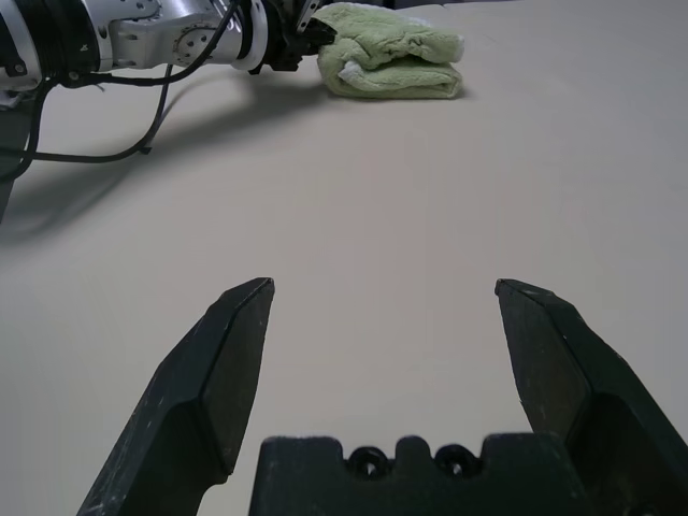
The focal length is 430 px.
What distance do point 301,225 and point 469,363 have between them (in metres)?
0.148

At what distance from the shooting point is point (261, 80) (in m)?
0.471

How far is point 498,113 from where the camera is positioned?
17.86 inches

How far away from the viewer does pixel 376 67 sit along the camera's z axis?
455 mm

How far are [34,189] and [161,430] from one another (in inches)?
13.04

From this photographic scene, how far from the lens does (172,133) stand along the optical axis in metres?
0.386

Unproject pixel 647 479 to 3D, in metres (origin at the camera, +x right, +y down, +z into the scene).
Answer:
(0.049, 0.035, 0.066)

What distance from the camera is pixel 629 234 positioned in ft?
1.078

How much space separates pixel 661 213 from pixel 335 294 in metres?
0.292

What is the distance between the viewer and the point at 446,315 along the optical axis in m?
0.256

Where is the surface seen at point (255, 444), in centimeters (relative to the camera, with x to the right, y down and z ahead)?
(-4.0, 8.8, 20.2)

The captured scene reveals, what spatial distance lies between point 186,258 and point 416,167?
0.671ft

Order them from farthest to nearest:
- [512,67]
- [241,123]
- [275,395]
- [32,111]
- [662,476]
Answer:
[512,67], [241,123], [32,111], [275,395], [662,476]

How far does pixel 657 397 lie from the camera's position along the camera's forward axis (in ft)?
0.768

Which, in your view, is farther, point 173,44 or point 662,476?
point 173,44

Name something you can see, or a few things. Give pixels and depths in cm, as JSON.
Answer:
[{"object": "towel", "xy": [392, 61], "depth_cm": 45.6}]

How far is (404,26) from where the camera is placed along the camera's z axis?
0.447 meters

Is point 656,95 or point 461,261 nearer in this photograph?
point 461,261
